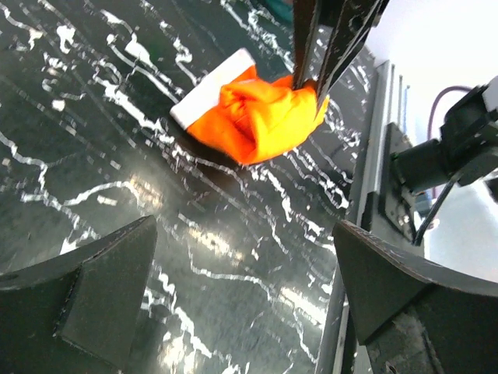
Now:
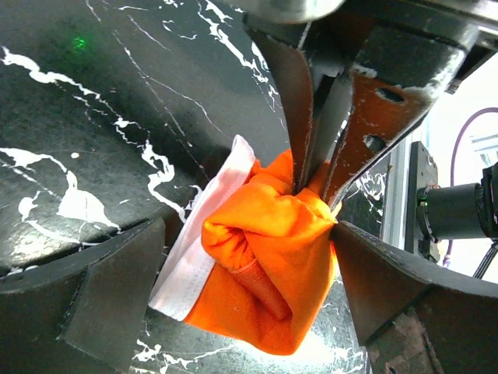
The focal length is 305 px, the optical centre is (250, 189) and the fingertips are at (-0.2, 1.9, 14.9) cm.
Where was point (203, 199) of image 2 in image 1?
[209, 78]
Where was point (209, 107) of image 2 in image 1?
[217, 36]
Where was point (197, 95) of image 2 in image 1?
[210, 28]
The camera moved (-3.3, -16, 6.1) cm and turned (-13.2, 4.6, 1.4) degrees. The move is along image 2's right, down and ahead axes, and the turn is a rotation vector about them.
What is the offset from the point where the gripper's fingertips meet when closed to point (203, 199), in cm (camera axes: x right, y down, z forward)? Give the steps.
Same point in image 1: (209, 78)
Lens distortion: small
Corrected for the turn = (209, 78) rotated by (13.2, -4.6, -1.4) degrees = (173, -12)
Parallax in y = -12 - 199 = -211 px
Pixels from centre = -12 - 189 = -201 px
Depth = (focal length × move down - pixels from centre × move ahead) / parallax = (305 × (-16) - (-201) × 6.1) / (-211) = (-4880 - (-1226.1)) / (-211) = -3653.9 / (-211) = 17.3 cm
Right of the camera = (x - centre x) × depth / focal length = (203 - 250) × 17.3 / 305 = -2.7 cm
Down from the camera = (y - centre y) × depth / focal length = (199 - 189) × 17.3 / 305 = 0.6 cm
From the fingertips = (right, down, depth) - fingertips = (-2.7, 0.6, 17.3) - (-0.2, 1.9, 14.9) = (-2.5, -1.3, 2.4) cm
Between the fingers? no
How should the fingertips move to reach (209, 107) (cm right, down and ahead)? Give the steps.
Same point in image 1: (217, 36)
Lens distortion: small
Corrected for the turn = (217, 36) rotated by (13.2, -4.6, -1.4) degrees = (179, -67)
Parallax in y = -67 - 107 = -174 px
Pixels from centre = -67 - 189 = -256 px
Depth = (focal length × move down - pixels from centre × move ahead) / parallax = (305 × (-16) - (-256) × 6.1) / (-174) = (-4880 - (-1561.6)) / (-174) = -3318.4 / (-174) = 19.1 cm
Right of the camera = (x - centre x) × depth / focal length = (209 - 250) × 19.1 / 305 = -2.6 cm
Down from the camera = (y - centre y) × depth / focal length = (107 - 189) × 19.1 / 305 = -5.1 cm
From the fingertips = (right, down, depth) - fingertips = (-2.6, -5.1, 19.1) - (-0.2, 1.9, 14.9) = (-2.4, -7.0, 4.2) cm
Between the fingers? no
